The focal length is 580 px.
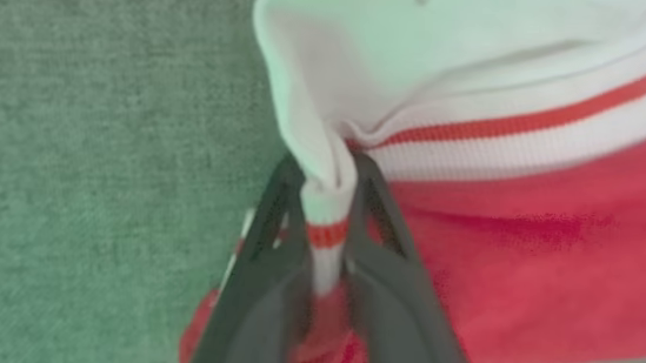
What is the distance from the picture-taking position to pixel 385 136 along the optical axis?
0.096 metres

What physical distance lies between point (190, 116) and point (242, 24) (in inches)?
0.70

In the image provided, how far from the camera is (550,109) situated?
9.6 cm

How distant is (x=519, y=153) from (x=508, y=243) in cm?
1.8

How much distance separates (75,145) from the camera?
0.308ft

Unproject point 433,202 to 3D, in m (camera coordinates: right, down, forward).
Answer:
(0.019, 0.004, 0.104)

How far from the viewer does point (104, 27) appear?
0.087 metres

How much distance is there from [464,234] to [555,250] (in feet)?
0.061

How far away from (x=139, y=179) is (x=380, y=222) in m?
0.041

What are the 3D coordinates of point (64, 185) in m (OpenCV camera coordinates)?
(-0.042, 0.000, 0.097)

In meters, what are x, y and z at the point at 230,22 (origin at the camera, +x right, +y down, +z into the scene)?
(-0.015, -0.025, 0.089)

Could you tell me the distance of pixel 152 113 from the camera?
0.094m

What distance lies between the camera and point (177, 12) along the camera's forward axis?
0.087m

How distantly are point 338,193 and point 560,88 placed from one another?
0.136 feet

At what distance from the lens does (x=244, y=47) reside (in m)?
0.091

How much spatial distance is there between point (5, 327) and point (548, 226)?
98 millimetres

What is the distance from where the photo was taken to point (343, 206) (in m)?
0.087

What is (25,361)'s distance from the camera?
110mm
